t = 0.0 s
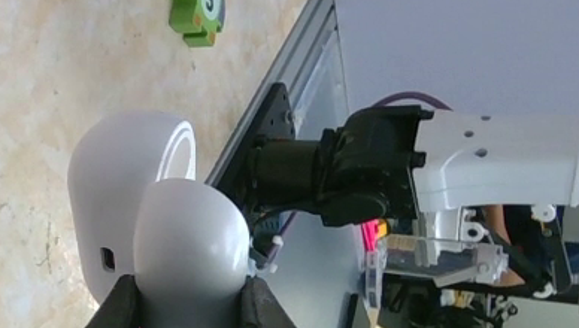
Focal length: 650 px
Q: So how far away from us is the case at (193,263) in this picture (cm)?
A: 12.1
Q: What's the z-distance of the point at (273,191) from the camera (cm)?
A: 55.3
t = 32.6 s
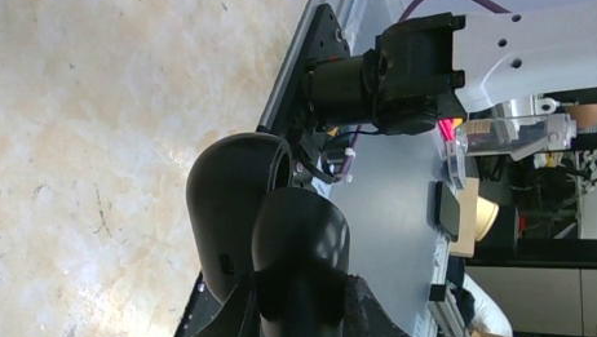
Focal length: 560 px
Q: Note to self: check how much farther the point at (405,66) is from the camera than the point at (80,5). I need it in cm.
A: 14.1
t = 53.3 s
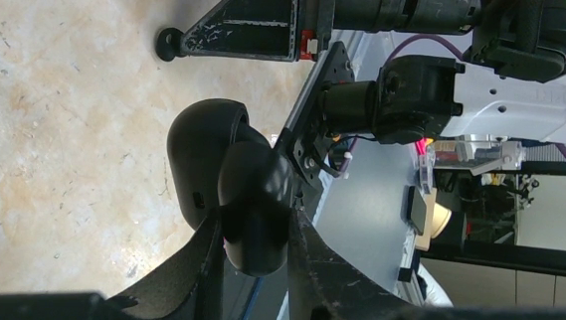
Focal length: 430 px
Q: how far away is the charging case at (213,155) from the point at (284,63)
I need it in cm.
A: 34.6
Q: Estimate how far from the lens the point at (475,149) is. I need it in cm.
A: 104.3
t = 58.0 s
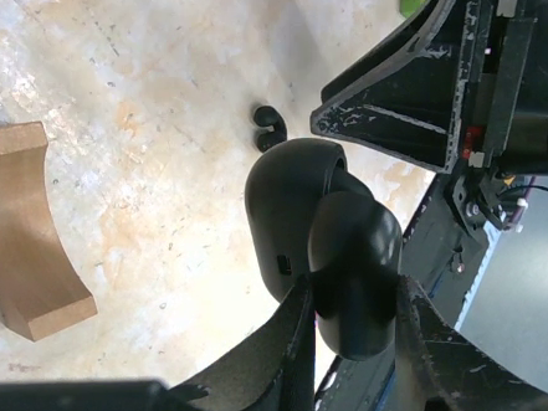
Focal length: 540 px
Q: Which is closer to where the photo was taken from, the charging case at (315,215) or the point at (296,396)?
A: point at (296,396)
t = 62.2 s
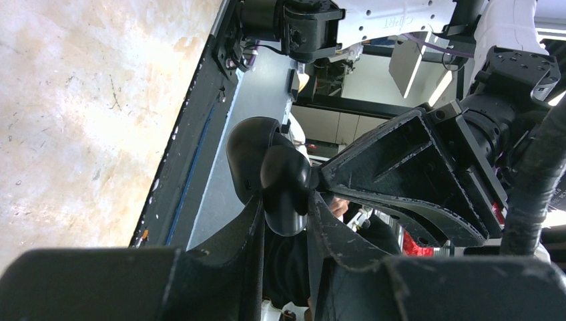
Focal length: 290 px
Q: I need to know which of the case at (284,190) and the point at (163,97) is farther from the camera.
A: point at (163,97)
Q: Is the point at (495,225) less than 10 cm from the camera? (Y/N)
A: N
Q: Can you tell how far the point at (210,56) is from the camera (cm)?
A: 38.9
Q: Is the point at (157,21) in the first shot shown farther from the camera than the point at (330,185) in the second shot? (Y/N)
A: N
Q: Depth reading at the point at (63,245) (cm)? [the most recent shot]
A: 21.8
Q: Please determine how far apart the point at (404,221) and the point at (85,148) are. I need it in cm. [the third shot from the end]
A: 76.5
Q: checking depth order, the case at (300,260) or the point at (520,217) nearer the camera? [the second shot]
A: case at (300,260)
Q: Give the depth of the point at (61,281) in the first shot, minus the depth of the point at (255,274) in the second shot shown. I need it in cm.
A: 20.6
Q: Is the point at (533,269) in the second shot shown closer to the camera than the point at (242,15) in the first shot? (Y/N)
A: N
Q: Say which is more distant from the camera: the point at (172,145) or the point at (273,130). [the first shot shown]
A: point at (273,130)
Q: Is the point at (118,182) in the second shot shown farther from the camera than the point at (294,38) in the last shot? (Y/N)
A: N
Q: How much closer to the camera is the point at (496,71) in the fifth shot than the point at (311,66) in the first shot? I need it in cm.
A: 47.4
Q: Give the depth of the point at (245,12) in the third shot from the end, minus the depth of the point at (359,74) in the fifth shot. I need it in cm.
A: -464.3
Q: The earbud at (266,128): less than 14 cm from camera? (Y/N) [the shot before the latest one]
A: N
